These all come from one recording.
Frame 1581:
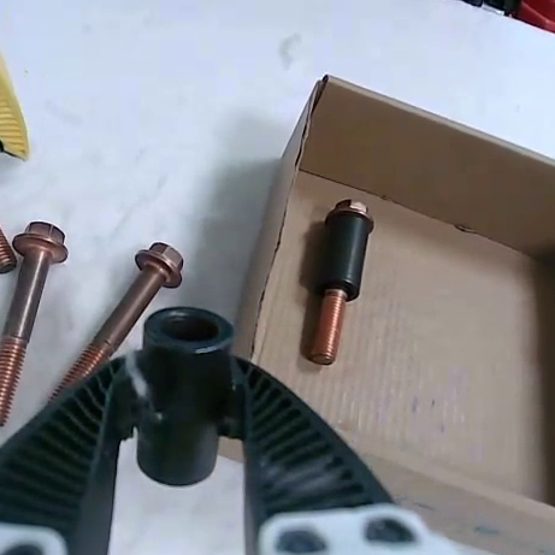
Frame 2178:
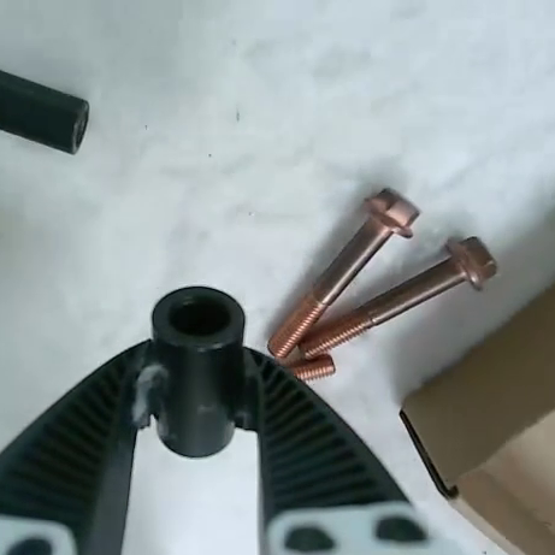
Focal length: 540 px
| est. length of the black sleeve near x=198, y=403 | 0.040 m |
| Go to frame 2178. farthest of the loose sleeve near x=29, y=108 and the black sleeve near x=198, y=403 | The loose sleeve |
